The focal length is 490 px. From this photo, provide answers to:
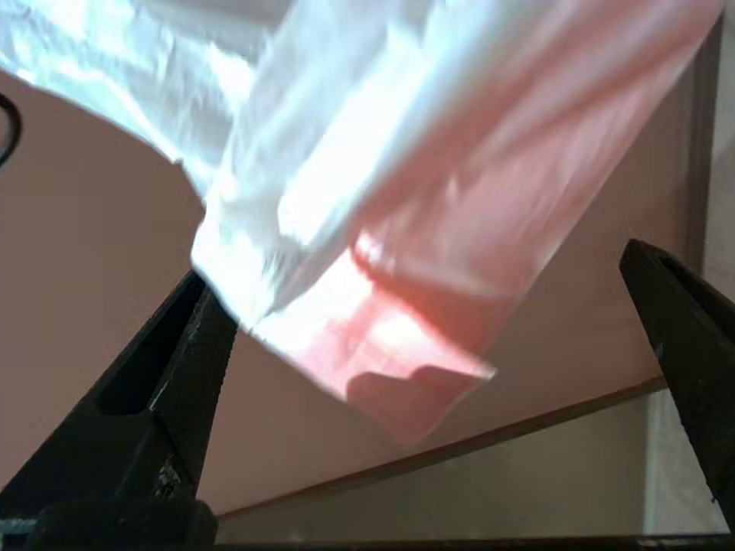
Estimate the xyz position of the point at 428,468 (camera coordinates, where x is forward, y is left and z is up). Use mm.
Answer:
(687, -84, -269)

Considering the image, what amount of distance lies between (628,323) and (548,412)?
6.94 inches

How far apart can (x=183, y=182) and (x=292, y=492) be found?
16.16 inches

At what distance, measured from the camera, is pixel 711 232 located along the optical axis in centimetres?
65.3

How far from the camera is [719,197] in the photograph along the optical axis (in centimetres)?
62.9

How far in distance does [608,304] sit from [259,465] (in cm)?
51.7

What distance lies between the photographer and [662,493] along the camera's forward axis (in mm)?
851

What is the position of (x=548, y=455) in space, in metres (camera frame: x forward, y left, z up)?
(0.782, -0.290, -0.290)

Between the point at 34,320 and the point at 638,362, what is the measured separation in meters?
0.78

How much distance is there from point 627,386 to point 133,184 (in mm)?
722

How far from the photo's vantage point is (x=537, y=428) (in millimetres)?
711

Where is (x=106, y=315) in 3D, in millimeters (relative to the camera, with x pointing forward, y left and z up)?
(533, 273, -42)

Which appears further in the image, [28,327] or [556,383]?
[556,383]

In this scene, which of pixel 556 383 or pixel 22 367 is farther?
pixel 556 383

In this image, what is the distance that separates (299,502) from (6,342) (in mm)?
378

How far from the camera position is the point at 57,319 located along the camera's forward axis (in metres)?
0.52

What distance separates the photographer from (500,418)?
698mm

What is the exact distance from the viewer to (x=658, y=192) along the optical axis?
64.3cm

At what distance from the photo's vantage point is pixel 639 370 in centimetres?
73.6

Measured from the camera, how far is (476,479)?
0.73 metres
